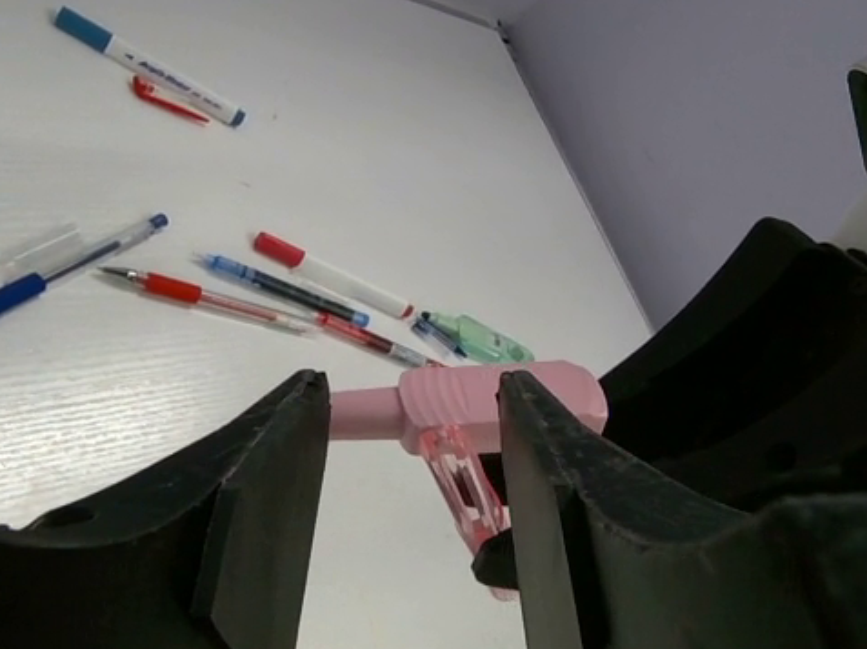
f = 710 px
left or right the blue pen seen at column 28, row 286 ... left
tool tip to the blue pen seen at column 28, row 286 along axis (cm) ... 13.1
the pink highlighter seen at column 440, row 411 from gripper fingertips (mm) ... 13
